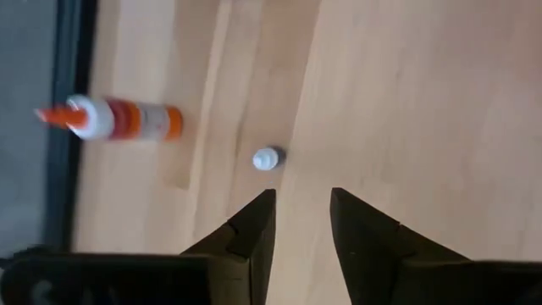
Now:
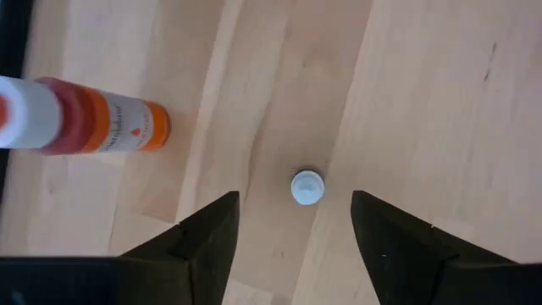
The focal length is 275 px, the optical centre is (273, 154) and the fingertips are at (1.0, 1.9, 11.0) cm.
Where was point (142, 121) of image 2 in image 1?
[162, 120]
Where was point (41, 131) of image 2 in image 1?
[104, 128]
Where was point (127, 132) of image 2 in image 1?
[152, 127]
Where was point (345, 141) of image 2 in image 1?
[300, 128]
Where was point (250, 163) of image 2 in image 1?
[236, 145]
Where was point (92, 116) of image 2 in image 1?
[131, 119]
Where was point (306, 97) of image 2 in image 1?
[271, 98]
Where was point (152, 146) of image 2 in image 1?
[172, 135]
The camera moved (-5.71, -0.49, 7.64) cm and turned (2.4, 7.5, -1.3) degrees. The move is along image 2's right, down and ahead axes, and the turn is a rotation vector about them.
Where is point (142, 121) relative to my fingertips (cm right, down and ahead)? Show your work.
Match in image 1: (162, 120)
Lens distortion: small
With the camera's turn undone = (162, 120) rotated by (-2.4, -7.5, 1.3) degrees = (119, 127)
Disparity in x = 119 - 142 = -23 px
Pixels from centre = 119 - 273 = -154 px
Depth = (focal length × move right - pixels from centre × move ahead) / disparity = (275 × (-5.71) - (-154) × 7.64) / (-23) = (-1570.25 - (-1176.56)) / (-23) = -393.69 / (-23) = 17.1 cm
Right of the camera = (x - centre x) × depth / focal length = (142 - 273) × 17.1 / 275 = -8.1 cm
Down from the camera = (y - centre y) × depth / focal length = (121 - 154) × 17.1 / 275 = -2.1 cm
Offset = (right, down, depth) - fingertips = (-8.1, -2.1, 17.1) - (1.0, 1.9, 11.0) = (-9.1, -4.0, 6.1) cm
Between the fingers? no
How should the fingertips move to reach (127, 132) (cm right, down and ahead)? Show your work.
Match in image 1: (152, 127)
Lens distortion: small
With the camera's turn undone = (152, 127) rotated by (-2.4, -7.5, 1.3) degrees = (107, 134)
Disparity in x = 107 - 127 = -20 px
Pixels from centre = 107 - 273 = -166 px
Depth = (focal length × move right - pixels from centre × move ahead) / disparity = (275 × (-5.71) - (-166) × 7.64) / (-20) = (-1570.25 - (-1268.24)) / (-20) = -302.01 / (-20) = 15.1 cm
Right of the camera = (x - centre x) × depth / focal length = (127 - 273) × 15.1 / 275 = -8.0 cm
Down from the camera = (y - centre y) × depth / focal length = (132 - 154) × 15.1 / 275 = -1.2 cm
Offset = (right, down, depth) - fingertips = (-8.0, -1.2, 15.1) - (1.0, 1.9, 11.0) = (-9.0, -3.1, 4.1) cm
Between the fingers? no
